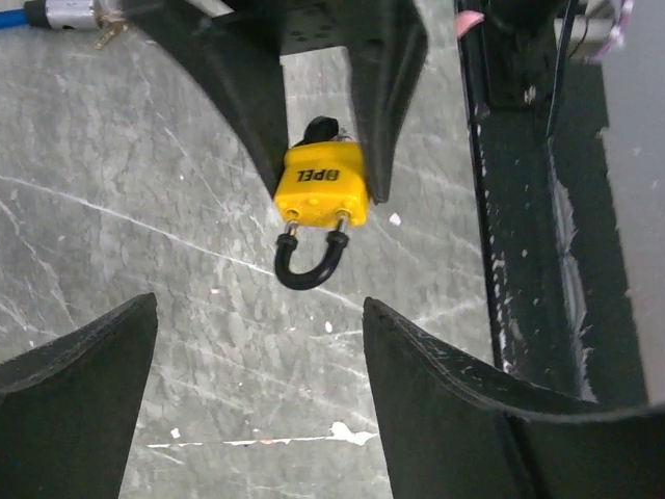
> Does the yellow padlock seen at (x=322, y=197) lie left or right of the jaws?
right
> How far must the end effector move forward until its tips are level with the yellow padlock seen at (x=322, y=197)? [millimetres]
72 millimetres
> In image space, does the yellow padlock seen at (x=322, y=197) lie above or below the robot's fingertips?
above
